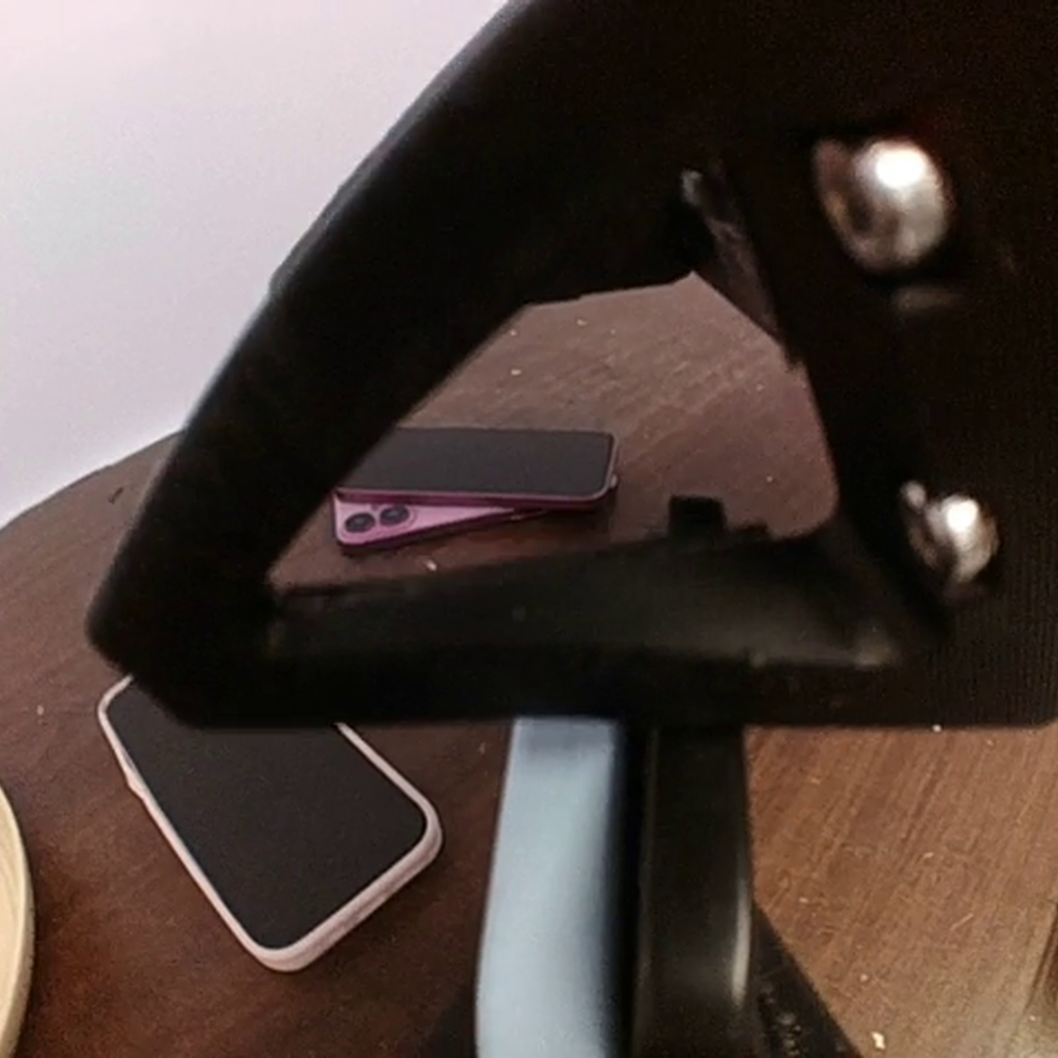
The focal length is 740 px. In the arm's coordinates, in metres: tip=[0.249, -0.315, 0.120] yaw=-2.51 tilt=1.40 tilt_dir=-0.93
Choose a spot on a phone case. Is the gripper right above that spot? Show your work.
Phone case: at (331, 931)
Where the gripper would land: (635, 937)
Error right in the image ≈ -0.090 m
Error up in the image ≈ 0.043 m
Image right, in the arm's axes = (cos(yaw), sin(yaw)) = (cos(-2.51), sin(-2.51)) = (-0.807, -0.590)
Image up, in the arm's axes = (-sin(yaw), cos(yaw)) = (0.590, -0.807)
Move = error right * image right + error up * image up = -0.090 * (-0.807, -0.590) + 0.043 * (0.590, -0.807) = (0.098, 0.018) m
Target = tip + move = (0.249, -0.315) + (0.098, 0.018) = (0.347, -0.297) m
Distance to move = sqrt(0.098^2 + 0.018^2) = 0.100 m
Lined up (within 0.02 m)? 0.100 >= 0.02, so no
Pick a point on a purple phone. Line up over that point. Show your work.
Purple phone: at (366, 527)
Where the gripper would land: (635, 937)
Error right in the image ≈ -0.135 m
Error up in the image ≈ 0.246 m
Image right, in the arm's axes = (cos(yaw), sin(yaw)) = (cos(-2.51), sin(-2.51)) = (-0.807, -0.590)
Image up, in the arm's axes = (-sin(yaw), cos(yaw)) = (0.590, -0.807)
Move = error right * image right + error up * image up = -0.135 * (-0.807, -0.590) + 0.246 * (0.590, -0.807) = (0.254, -0.119) m
Target = tip + move = (0.249, -0.315) + (0.254, -0.119) = (0.503, -0.434) m
Distance to move = sqrt(0.254^2 + (-0.119)^2) = 0.280 m
Lined up already (within 0.02 m)? 0.280 >= 0.02, so no
